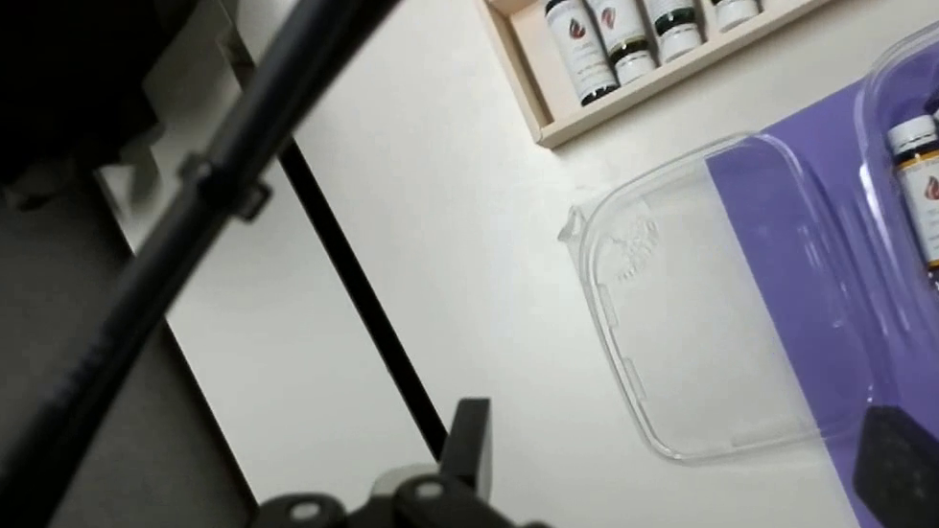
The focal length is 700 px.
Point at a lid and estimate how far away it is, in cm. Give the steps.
Position in the image: (716, 271)
Edge pixels: (672, 163), (783, 442)
Size in pixels = sqrt((783 - 672)^2 + (442 - 163)^2) = 300 px
Actual size ≈ 17.7 cm
Depth = focal length * actual size / size in pixels = 700 * 17.7 / 300 = 41.3 cm
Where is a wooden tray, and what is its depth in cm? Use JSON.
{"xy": [558, 118], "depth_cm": 42.7}
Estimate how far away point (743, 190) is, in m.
0.405
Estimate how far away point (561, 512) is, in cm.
46.2
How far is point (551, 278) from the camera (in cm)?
44.6
